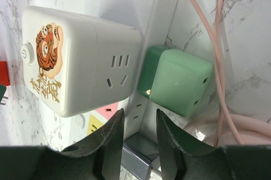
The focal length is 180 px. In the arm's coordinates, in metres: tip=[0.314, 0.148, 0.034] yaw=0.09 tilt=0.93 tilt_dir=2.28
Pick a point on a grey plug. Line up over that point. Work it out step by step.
Grey plug: pixel (140, 158)
Spot straight below the gripper: (156, 108)
Error right in the image ≈ 0.002 m
Error up in the image ≈ -0.038 m
Image right, in the arm's axes = (cos(yaw), sin(yaw)) = (cos(0.09), sin(0.09)) = (0.996, 0.090)
Image up, in the arm's axes = (-sin(yaw), cos(yaw)) = (-0.090, 0.996)
Move = error right × image right + error up × image up = 0.002 × (0.996, 0.090) + (-0.038) × (-0.090, 0.996) = (0.005, -0.038) m
New position = tip + move = (0.314, 0.148) + (0.005, -0.038) = (0.319, 0.110) m
Length of the move = √(0.005² + (-0.038)²) = 0.038 m
Lined up before the move (within 0.02 m)? 0.038 ≥ 0.02, so no
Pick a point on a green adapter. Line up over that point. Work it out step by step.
Green adapter: pixel (179, 82)
Spot straight below the gripper: (156, 108)
Error right in the image ≈ 0.037 m
Error up in the image ≈ 0.030 m
Image right, in the arm's axes = (cos(yaw), sin(yaw)) = (cos(0.09), sin(0.09)) = (0.996, 0.090)
Image up, in the arm's axes = (-sin(yaw), cos(yaw)) = (-0.090, 0.996)
Move = error right × image right + error up × image up = 0.037 × (0.996, 0.090) + 0.030 × (-0.090, 0.996) = (0.034, 0.033) m
New position = tip + move = (0.314, 0.148) + (0.034, 0.033) = (0.348, 0.181) m
Length of the move = √(0.034² + 0.033²) = 0.047 m
Lined up before the move (within 0.02 m)? 0.047 ≥ 0.02, so no
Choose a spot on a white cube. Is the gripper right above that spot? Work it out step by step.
White cube: pixel (66, 62)
Spot straight below the gripper: (156, 108)
Error right in the image ≈ 0.005 m (as if seen from straight overhead; perspective puts the point's pixel left of the landing spot)
Error up in the image ≈ 0.044 m
Image right, in the arm's axes = (cos(yaw), sin(yaw)) = (cos(0.09), sin(0.09)) = (0.996, 0.090)
Image up, in the arm's axes = (-sin(yaw), cos(yaw)) = (-0.090, 0.996)
Move = error right × image right + error up × image up = 0.005 × (0.996, 0.090) + 0.044 × (-0.090, 0.996) = (0.001, 0.044) m
New position = tip + move = (0.314, 0.148) + (0.001, 0.044) = (0.315, 0.192) m
Length of the move = √(0.001² + 0.044²) = 0.044 m
Lined up (within 0.02 m)? 0.044 ≥ 0.02, so no
